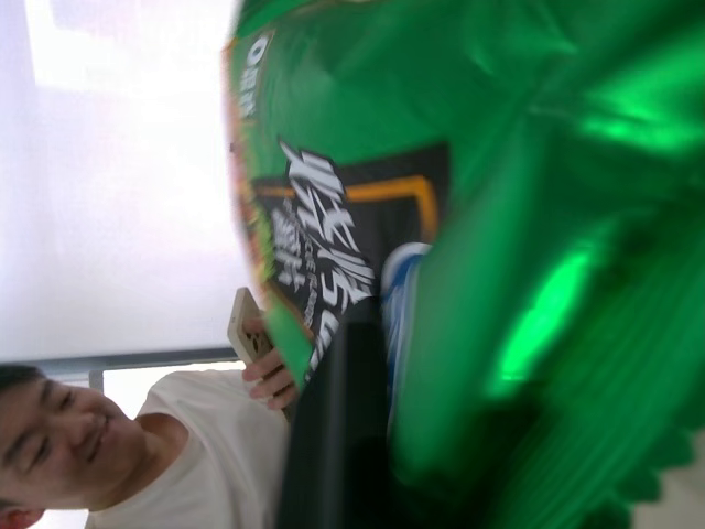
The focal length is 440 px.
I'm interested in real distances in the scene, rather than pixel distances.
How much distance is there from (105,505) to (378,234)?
694 mm

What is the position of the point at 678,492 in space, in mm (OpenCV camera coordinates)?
(97, 67, 128)

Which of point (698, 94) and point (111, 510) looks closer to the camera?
point (698, 94)

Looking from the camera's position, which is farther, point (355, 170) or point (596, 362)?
point (355, 170)

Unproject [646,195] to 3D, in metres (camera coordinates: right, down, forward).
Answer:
(0.042, -0.010, 0.061)

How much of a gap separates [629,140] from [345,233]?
59mm

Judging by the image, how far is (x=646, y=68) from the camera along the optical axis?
0.063m

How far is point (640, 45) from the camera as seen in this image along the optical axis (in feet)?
0.205

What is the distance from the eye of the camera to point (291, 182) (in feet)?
0.406

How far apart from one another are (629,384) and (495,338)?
0.062ft

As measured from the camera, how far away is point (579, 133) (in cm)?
6.3

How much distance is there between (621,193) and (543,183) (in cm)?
1.1

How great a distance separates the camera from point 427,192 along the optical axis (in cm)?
7.4

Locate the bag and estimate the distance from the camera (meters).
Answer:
(529,220), 0.064 meters

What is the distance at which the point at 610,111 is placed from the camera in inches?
2.44

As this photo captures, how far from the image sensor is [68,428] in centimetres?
53.0

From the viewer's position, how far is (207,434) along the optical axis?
65.8cm

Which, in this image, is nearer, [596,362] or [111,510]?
[596,362]
